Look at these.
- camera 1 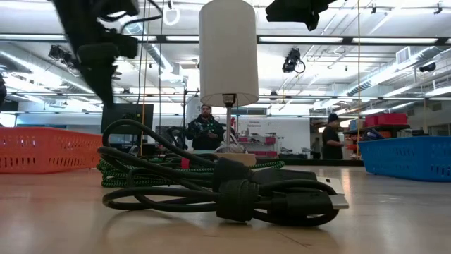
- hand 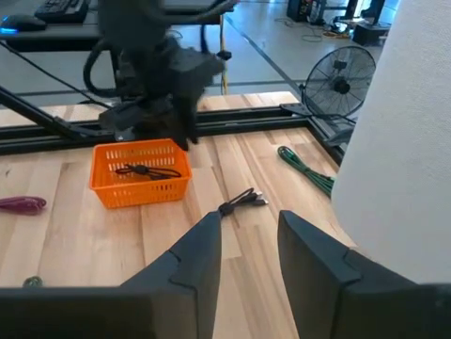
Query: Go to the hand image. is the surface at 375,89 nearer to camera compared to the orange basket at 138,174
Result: yes
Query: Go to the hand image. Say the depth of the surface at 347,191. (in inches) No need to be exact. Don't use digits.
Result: ten inches
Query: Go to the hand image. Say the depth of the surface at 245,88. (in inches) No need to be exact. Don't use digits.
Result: one hundred eleven inches
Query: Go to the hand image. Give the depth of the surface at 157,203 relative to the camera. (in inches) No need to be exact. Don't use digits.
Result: twenty inches
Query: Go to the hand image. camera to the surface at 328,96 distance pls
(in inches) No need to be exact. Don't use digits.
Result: ninety-four inches
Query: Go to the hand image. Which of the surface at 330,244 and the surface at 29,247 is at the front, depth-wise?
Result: the surface at 330,244
